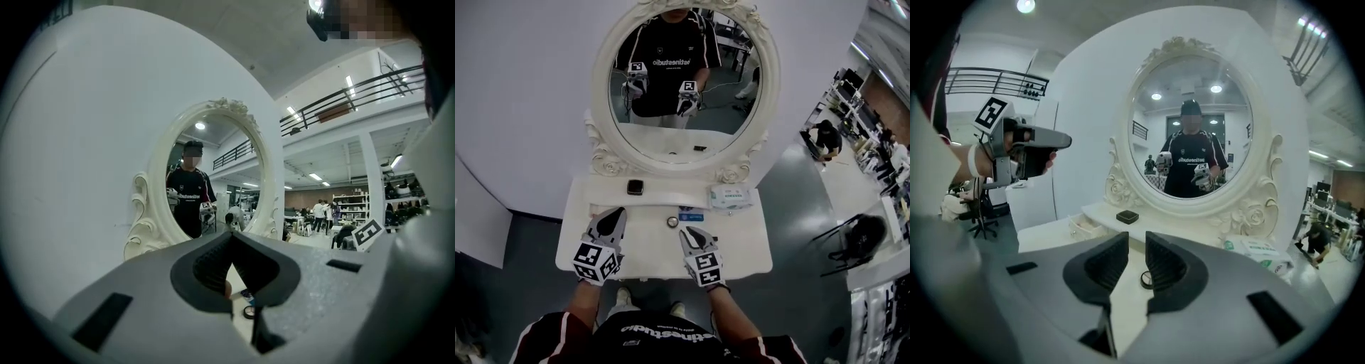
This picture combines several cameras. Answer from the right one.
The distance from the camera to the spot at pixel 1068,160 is 33.6 inches.
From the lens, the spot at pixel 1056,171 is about 42.0 inches away.
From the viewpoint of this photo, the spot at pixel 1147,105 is 15.9 inches away.
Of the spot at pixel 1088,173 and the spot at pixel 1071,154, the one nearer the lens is the spot at pixel 1088,173.
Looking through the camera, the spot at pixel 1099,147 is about 22.7 inches away.
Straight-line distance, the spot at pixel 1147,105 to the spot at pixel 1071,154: 28.3 inches.
